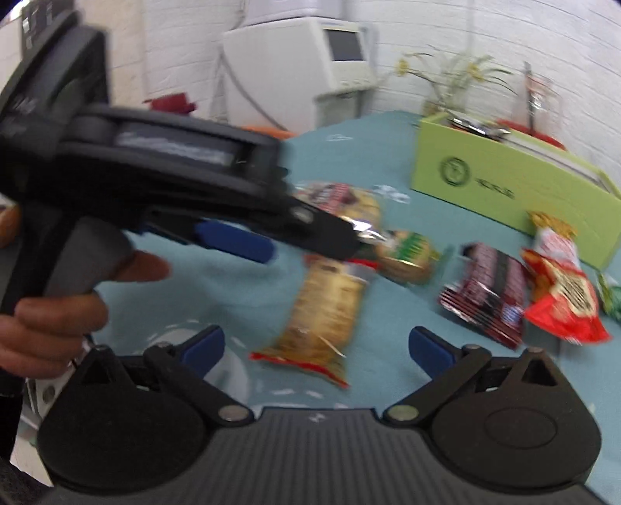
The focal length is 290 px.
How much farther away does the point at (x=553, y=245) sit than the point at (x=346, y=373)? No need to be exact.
approximately 0.05 m

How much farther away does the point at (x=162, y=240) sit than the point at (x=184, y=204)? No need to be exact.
approximately 0.18 m

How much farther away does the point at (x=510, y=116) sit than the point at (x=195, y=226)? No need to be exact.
approximately 0.41 m

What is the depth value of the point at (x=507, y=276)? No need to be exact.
approximately 0.19 m

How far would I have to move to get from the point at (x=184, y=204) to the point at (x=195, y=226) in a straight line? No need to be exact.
approximately 0.09 m

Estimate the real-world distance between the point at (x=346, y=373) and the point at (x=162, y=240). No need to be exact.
approximately 0.22 m

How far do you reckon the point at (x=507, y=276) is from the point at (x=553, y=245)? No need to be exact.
approximately 0.09 m

